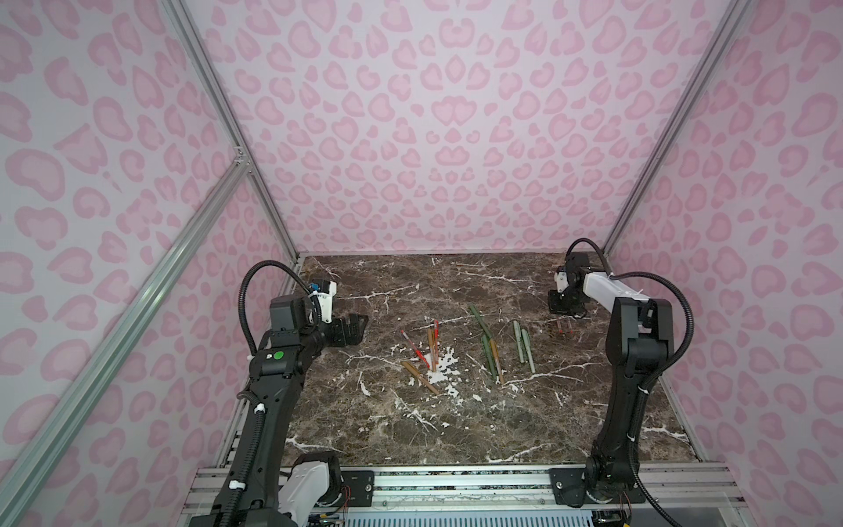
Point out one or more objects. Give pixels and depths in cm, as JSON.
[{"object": "dark green pen long", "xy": [470, 305], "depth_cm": 107.1}, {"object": "gold pen", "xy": [405, 363], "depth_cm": 94.4}, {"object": "dark green pen short", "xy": [486, 344], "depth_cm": 97.7}, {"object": "gold pen", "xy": [431, 333], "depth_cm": 100.2}, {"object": "gold pen thin", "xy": [493, 342], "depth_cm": 98.4}]
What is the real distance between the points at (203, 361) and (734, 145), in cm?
135.6
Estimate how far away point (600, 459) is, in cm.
66.4
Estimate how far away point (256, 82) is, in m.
0.826
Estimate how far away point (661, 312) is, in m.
0.590
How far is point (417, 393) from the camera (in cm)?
89.5
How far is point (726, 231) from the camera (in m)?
0.777
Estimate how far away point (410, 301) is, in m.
1.091
